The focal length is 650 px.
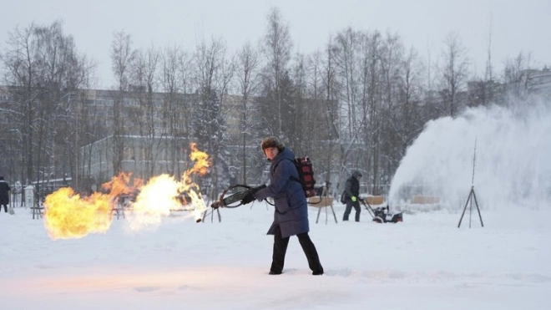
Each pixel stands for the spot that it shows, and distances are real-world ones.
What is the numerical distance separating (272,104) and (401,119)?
429 inches

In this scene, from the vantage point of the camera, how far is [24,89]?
4188cm

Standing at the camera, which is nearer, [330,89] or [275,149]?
[275,149]

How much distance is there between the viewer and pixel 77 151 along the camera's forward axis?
4078 centimetres

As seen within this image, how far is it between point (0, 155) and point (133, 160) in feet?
45.0

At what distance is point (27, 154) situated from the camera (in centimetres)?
4341

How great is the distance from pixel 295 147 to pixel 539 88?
19.8m

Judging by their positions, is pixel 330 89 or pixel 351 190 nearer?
pixel 351 190

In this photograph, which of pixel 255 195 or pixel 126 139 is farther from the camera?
pixel 126 139

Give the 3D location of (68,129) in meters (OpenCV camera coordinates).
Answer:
(-14.17, -1.71, 44.19)

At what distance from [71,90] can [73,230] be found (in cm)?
3403

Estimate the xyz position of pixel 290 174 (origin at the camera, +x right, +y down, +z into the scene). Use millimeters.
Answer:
(203, 267, 9000)

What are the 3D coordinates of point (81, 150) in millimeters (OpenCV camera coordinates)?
(-15087, -324, 50281)

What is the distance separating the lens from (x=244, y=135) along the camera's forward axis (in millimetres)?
45875

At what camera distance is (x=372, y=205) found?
33.8m

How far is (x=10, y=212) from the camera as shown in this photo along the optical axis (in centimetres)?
2862

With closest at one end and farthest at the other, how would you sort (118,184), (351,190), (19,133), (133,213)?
(118,184)
(351,190)
(133,213)
(19,133)

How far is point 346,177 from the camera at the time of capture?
156 ft

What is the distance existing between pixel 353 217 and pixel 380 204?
7.00 metres

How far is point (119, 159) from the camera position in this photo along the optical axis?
44406 mm

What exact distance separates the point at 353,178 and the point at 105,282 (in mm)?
15715

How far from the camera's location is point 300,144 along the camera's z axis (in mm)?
46344

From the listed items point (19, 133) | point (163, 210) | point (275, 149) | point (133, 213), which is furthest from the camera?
point (19, 133)
